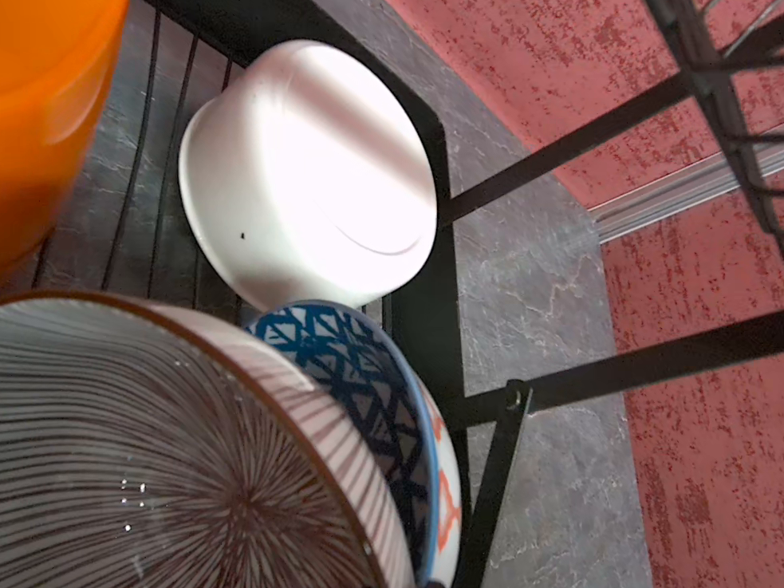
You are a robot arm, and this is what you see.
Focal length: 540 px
1. distance from camera to the plain white bowl at [304, 163]?
approx. 19 centimeters
2. Looking at the plain white bowl at [304, 163], how wide is it?
approx. 11 centimeters
3. Estimate the real-world distance between the plain white bowl at [304, 163] and the striped bowl at [134, 515].
approx. 12 centimeters
4. Tell me the distance from the viewpoint to the blue-patterned bowl at [325, 336].
approx. 18 centimeters
5. How far back from the lens is the striped bowl at [134, 515]?
approx. 14 centimeters
